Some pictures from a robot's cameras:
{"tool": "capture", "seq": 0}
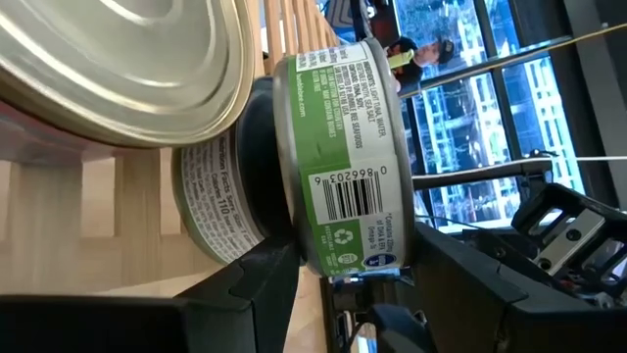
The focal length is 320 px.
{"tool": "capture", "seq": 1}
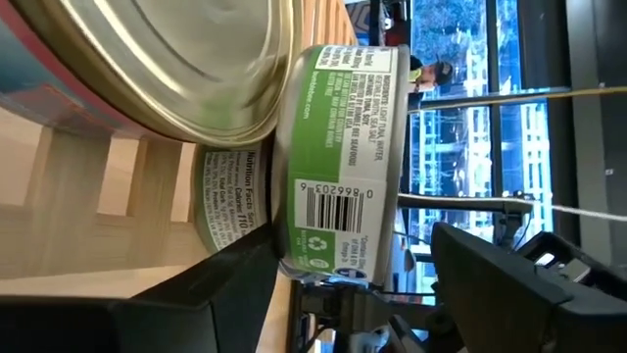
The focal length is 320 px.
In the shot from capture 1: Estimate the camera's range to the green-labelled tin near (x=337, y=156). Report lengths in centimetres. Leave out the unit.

8.7

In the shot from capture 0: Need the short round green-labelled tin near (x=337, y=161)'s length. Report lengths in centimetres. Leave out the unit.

7.0

